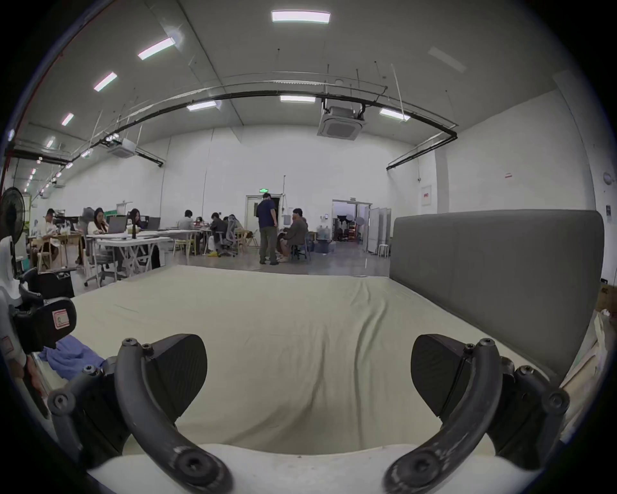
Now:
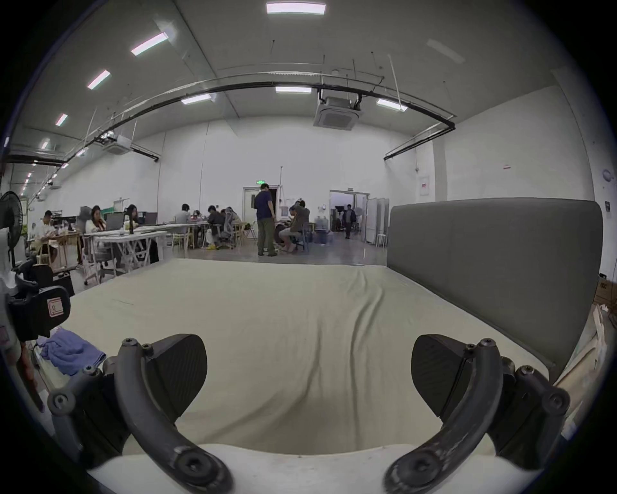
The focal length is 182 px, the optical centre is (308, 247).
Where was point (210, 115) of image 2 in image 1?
[215, 122]
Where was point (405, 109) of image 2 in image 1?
[408, 119]
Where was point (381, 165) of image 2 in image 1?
[384, 175]
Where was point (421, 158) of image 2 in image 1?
[423, 168]
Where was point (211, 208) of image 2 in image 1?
[214, 215]
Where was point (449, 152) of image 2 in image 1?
[451, 161]
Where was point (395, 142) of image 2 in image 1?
[397, 152]
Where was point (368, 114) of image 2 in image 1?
[371, 123]
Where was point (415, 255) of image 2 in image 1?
[418, 267]
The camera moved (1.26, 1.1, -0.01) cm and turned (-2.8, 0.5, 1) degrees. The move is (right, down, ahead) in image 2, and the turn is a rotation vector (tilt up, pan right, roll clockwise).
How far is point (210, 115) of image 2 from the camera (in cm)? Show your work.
In image 1: (215, 122)
Lens distortion: too large to triangulate
Depth by eye ≈ 560.1 cm
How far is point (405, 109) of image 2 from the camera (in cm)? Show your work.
In image 1: (408, 119)
Lens distortion: too large to triangulate
Depth by eye ≈ 482.0 cm
